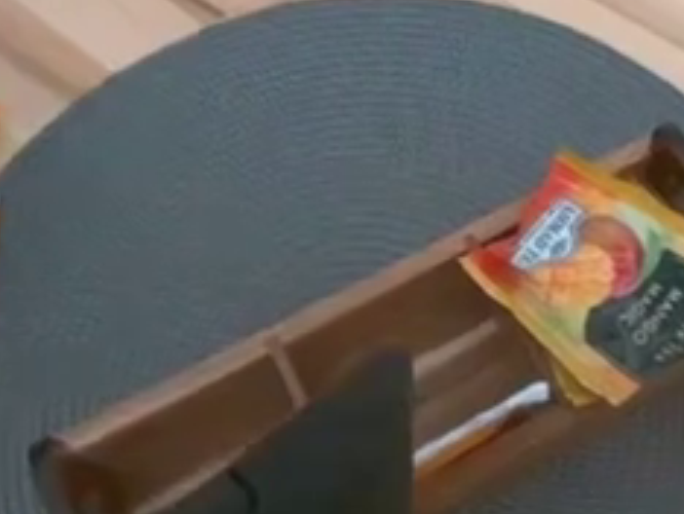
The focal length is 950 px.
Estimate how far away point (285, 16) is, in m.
0.441
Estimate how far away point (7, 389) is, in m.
0.373
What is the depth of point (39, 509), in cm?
35.3
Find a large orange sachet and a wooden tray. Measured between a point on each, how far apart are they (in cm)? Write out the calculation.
Large orange sachet: pixel (612, 275), depth ~ 31.4 cm
Wooden tray: pixel (138, 457), depth ~ 32.6 cm
Gap across the image ~ 17.3 cm
Depth gap = 32.6 - 31.4 = 1.2 cm
Straight-line distance = sqrt(gap across the image**2 + depth gap**2) = sqrt(17.3**2 + 1.2**2) = 17.3 cm
